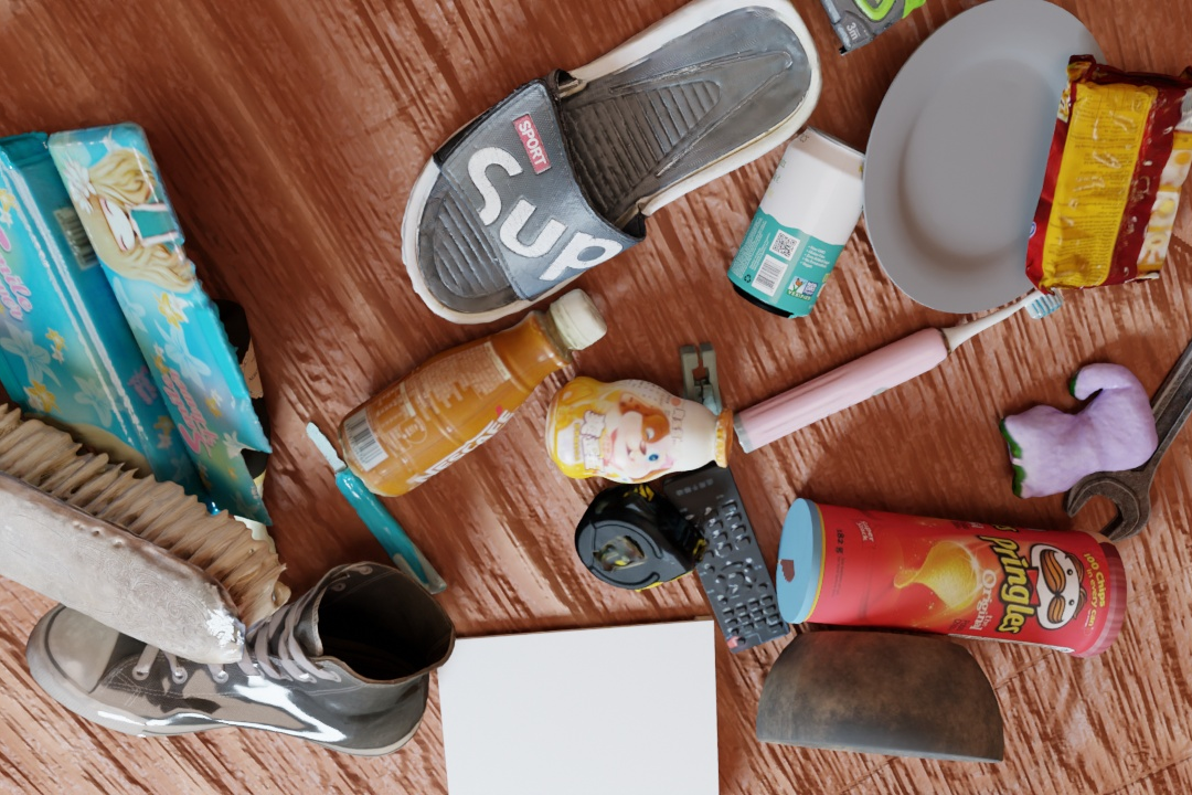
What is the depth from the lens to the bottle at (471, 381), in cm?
59.7
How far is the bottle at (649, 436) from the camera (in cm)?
60.9
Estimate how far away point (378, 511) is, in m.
0.639
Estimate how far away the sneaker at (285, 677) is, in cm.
61.1
